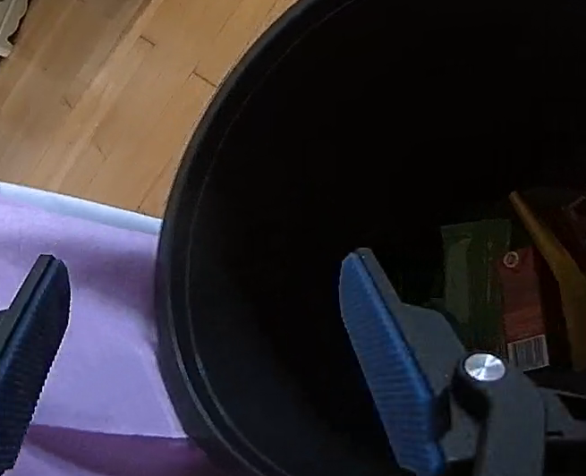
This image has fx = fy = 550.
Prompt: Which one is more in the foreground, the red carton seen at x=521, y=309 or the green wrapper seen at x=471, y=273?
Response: The red carton is nearer.

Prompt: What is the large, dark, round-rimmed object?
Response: It is a black bin with some items inside.

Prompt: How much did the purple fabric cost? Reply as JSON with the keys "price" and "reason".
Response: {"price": null, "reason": "The photo does not show what the fabric cost."}

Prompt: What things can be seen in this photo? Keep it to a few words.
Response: black bin, wrappers, purple cloth, wooden floor, gripper

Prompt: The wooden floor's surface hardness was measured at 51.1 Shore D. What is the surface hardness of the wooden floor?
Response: 51.1 Shore D

